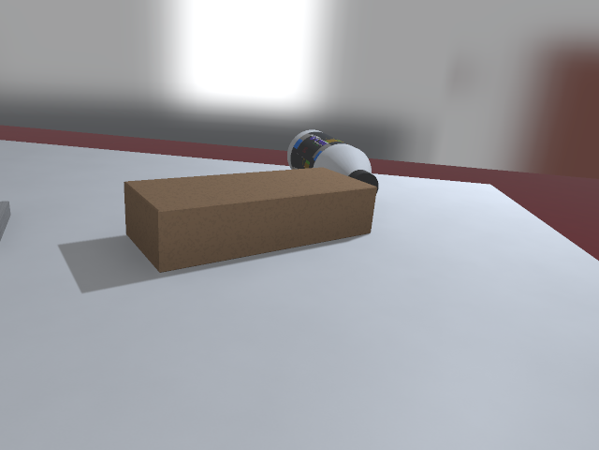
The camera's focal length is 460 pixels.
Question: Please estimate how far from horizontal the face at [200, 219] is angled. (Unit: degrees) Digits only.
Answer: 90

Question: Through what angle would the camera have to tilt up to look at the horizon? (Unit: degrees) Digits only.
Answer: 19

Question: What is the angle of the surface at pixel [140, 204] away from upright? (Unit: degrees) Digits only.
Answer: 1

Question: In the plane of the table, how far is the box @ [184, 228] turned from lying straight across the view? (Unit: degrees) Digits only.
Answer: 35

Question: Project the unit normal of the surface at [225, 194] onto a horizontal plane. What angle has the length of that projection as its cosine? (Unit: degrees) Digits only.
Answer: 90

